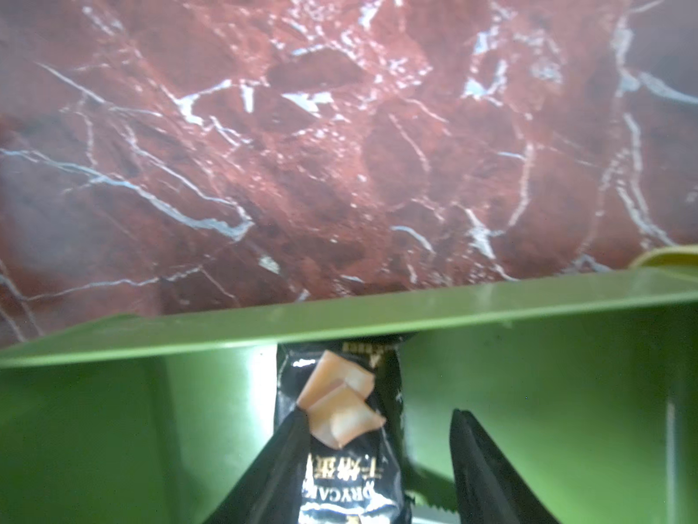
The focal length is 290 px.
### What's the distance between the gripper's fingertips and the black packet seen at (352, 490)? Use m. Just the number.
0.020

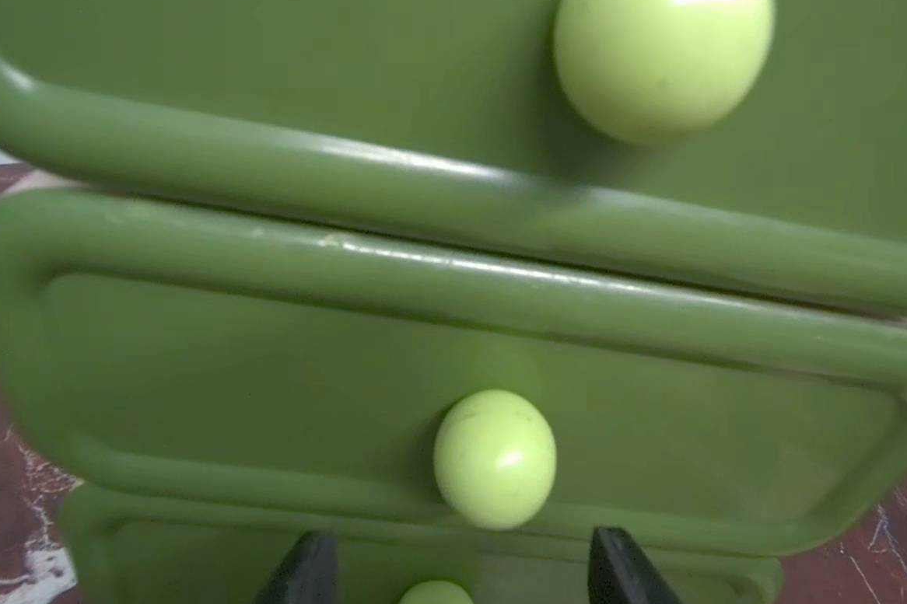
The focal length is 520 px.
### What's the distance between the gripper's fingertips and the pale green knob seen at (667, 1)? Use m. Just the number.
0.088

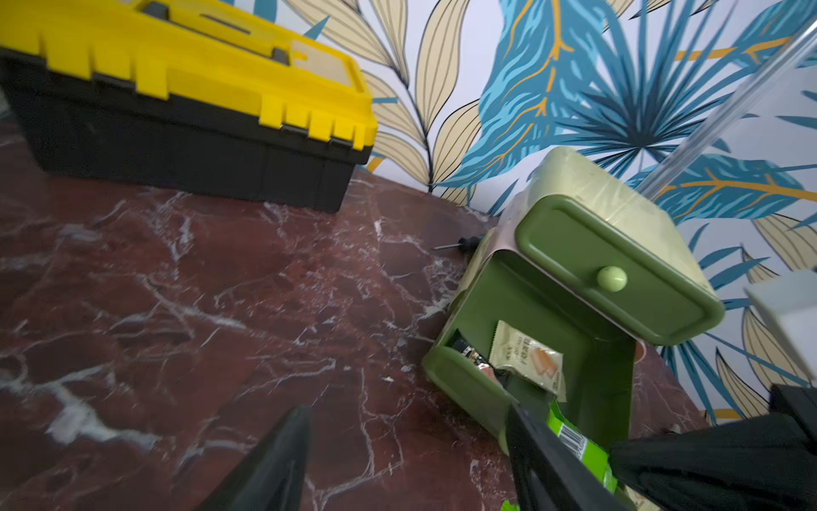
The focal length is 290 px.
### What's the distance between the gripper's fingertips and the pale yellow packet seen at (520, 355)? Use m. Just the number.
0.263

